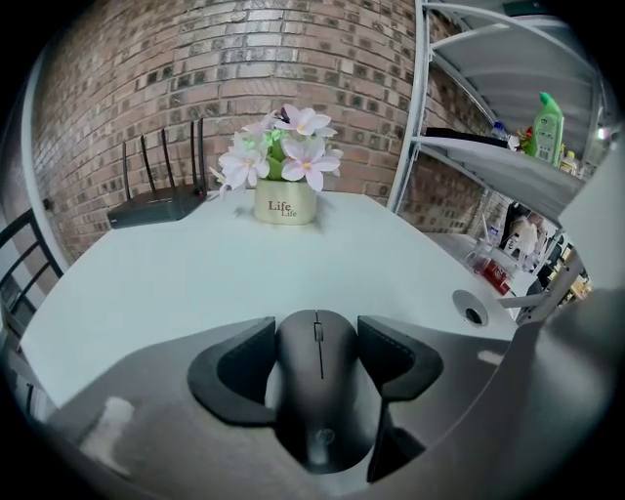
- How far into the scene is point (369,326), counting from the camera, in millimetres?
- approx. 75 millimetres
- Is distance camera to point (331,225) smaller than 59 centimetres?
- yes
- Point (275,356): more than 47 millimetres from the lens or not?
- yes
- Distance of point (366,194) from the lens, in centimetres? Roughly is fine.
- approx. 57 centimetres
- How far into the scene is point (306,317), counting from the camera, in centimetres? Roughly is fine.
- approx. 10 centimetres
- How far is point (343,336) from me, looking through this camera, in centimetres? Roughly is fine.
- approx. 8 centimetres
